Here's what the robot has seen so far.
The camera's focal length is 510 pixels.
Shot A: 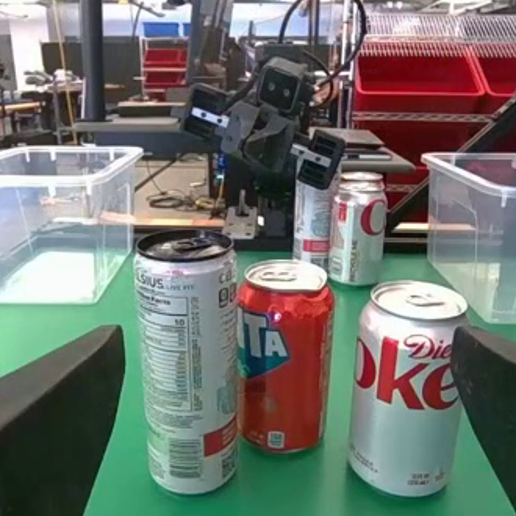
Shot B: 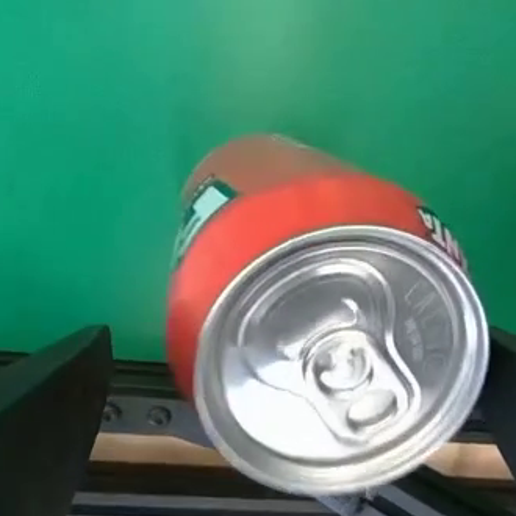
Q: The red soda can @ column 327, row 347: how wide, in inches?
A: 2.3 in.
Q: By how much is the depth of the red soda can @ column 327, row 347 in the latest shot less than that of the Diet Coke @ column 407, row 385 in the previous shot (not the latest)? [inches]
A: 7.4 in.
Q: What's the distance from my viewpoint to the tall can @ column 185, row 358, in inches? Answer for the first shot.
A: 10.7 in.
